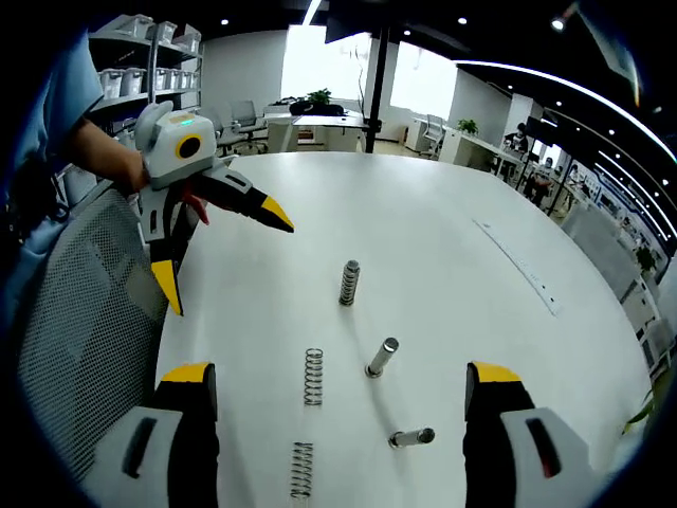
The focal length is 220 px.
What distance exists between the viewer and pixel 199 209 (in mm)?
243

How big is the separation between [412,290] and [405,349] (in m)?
0.085

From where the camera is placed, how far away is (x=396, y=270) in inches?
11.66

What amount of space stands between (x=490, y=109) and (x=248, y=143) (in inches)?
216.13

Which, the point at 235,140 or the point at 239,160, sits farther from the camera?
the point at 235,140

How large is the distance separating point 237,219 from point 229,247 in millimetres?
76

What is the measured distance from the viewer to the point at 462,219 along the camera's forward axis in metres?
0.441

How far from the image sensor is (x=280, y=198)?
418mm

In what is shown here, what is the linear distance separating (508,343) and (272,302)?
29.8 centimetres

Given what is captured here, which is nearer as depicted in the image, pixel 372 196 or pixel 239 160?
pixel 372 196

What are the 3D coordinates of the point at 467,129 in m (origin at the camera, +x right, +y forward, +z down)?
(2.245, 3.041, -2.395)

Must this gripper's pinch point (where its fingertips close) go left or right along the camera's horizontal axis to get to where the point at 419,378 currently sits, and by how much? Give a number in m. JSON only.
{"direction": "right", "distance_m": 0.070}

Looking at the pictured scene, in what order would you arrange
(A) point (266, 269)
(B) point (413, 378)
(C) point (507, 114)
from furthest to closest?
1. (C) point (507, 114)
2. (A) point (266, 269)
3. (B) point (413, 378)

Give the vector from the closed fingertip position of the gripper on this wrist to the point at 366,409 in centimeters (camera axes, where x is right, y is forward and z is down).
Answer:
(1.7, 3.7, 6.5)

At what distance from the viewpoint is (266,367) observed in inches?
7.12

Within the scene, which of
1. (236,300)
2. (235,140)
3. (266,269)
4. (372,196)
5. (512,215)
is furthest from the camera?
(235,140)

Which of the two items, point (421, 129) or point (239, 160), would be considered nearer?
point (239, 160)

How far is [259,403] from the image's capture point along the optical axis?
15.4cm

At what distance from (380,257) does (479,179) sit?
75.6 centimetres

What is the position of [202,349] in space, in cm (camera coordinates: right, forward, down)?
(-14.0, 18.0, 8.7)

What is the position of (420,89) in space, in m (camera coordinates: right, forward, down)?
(1.631, 3.419, -3.619)

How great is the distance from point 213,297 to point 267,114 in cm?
251.5

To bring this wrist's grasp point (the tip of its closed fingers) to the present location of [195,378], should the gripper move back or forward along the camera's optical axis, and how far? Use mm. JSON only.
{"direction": "back", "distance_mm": 51}

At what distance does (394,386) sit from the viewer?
18.0cm

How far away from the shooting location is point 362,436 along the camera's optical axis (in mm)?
143

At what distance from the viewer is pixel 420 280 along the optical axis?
11.23 inches

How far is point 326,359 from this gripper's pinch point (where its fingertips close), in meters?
0.079
